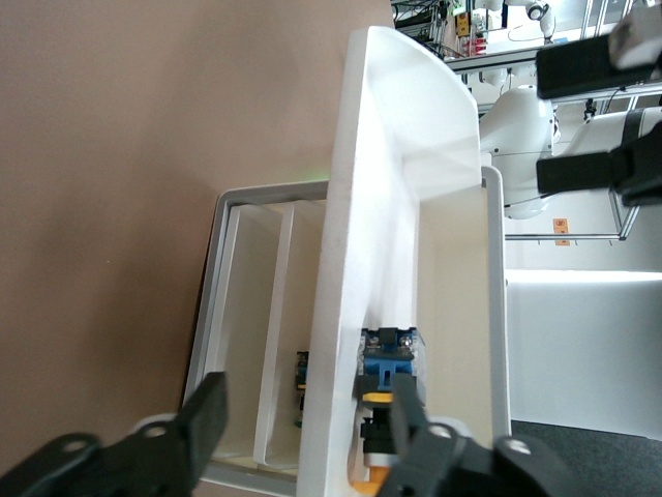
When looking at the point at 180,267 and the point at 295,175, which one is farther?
the point at 295,175

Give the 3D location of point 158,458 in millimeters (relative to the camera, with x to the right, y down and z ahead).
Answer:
(-45, 52, 101)

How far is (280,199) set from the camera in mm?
421

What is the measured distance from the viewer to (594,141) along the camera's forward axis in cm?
66.9

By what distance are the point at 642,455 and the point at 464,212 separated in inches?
107.28

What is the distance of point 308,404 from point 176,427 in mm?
74

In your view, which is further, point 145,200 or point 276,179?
point 276,179

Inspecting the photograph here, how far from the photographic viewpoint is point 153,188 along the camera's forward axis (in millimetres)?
358

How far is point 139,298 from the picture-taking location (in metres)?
0.34

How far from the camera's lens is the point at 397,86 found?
0.24m

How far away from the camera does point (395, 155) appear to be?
0.30 metres

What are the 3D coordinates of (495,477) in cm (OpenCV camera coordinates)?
(4.1, 5.7, 10.1)

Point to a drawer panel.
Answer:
(362,207)

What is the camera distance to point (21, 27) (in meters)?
0.26

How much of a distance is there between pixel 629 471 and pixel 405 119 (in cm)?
281.3

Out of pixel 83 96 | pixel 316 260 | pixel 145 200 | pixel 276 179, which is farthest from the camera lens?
pixel 276 179

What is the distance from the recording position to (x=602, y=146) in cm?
66.4

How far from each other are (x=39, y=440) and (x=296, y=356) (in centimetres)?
22.5
